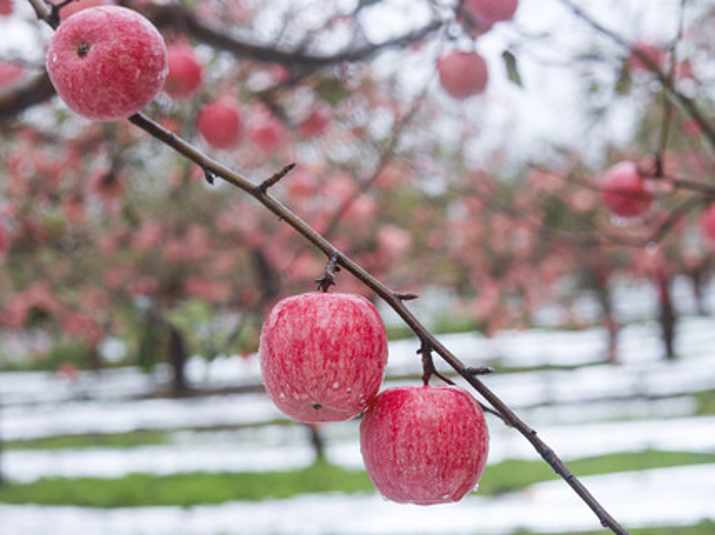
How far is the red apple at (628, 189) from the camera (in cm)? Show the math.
Edge pixels: (626, 160), (625, 217)
Actual size ≈ 19.7 cm
Size in the image = √((626 - 625)² + (217 - 160)²) = 57 px
Focal length ≈ 800 px
Depth = focal length × actual size / size in the image = 800 × 19.7 / 57 = 276.5 cm
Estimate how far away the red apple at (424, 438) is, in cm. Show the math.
Edge pixels: (360, 445), (488, 445)
Actual size ≈ 17.0 cm
Size in the image = 488 - 360 = 128 px
Depth = focal length × actual size / size in the image = 800 × 17.0 / 128 = 106.2 cm
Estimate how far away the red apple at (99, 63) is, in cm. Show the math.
Edge pixels: (45, 63), (167, 63)
Actual size ≈ 15.3 cm
Size in the image = 167 - 45 = 122 px
Depth = focal length × actual size / size in the image = 800 × 15.3 / 122 = 100.3 cm
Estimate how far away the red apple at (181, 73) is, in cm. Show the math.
Edge pixels: (183, 42), (183, 98)
Actual size ≈ 15.8 cm
Size in the image = 98 - 42 = 56 px
Depth = focal length × actual size / size in the image = 800 × 15.8 / 56 = 225.7 cm
